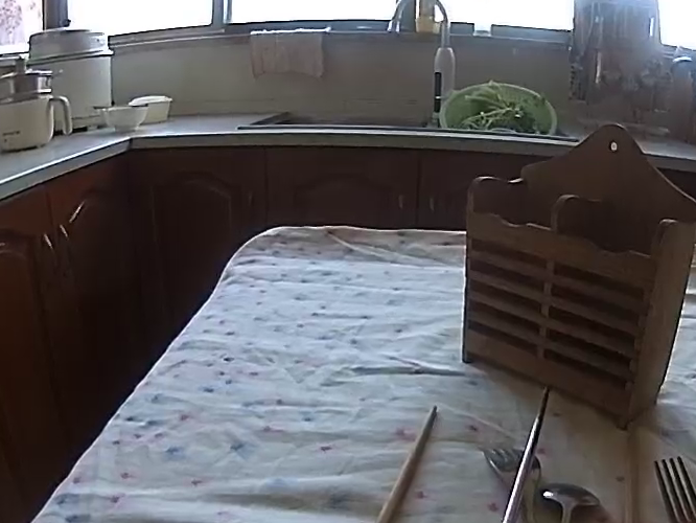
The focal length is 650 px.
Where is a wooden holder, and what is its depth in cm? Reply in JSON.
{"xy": [581, 251], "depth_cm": 39.2}
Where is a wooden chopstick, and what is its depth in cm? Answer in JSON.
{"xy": [400, 487], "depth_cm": 33.8}
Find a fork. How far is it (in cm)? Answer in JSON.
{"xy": [691, 520], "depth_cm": 32.0}
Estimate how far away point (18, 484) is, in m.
1.049
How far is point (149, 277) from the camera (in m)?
1.538
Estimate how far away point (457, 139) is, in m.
1.355
